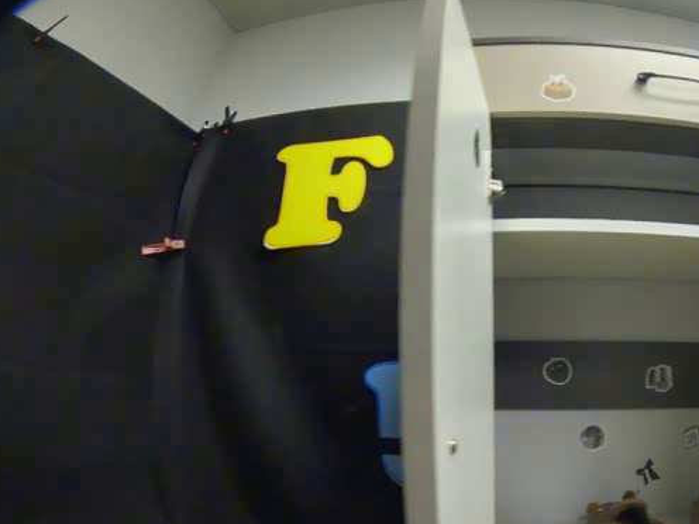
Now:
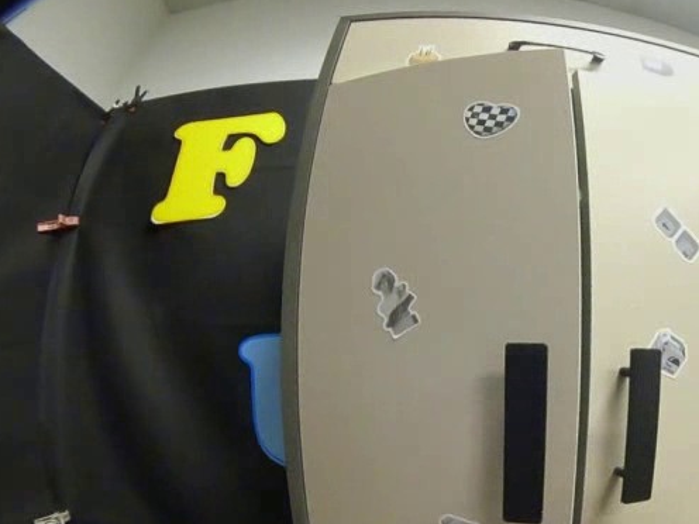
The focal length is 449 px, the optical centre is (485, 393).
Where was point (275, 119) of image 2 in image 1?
[381, 142]
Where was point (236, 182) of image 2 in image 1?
[349, 207]
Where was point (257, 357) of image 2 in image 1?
[381, 383]
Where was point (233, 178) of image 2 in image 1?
[346, 203]
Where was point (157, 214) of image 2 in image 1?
[269, 239]
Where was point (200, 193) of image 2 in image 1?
[314, 218]
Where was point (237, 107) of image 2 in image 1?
[337, 130]
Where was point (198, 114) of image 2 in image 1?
[297, 137]
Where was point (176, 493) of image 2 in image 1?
[295, 515]
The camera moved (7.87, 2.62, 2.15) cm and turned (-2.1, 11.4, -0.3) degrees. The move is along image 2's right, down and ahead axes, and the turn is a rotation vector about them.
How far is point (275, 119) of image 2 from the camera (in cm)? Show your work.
In image 1: (381, 142)
Lens distortion: too large to triangulate
Depth by eye ~ 81.1 cm
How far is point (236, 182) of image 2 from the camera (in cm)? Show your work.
In image 1: (349, 207)
Lens distortion: too large to triangulate
Depth by eye ~ 80.3 cm
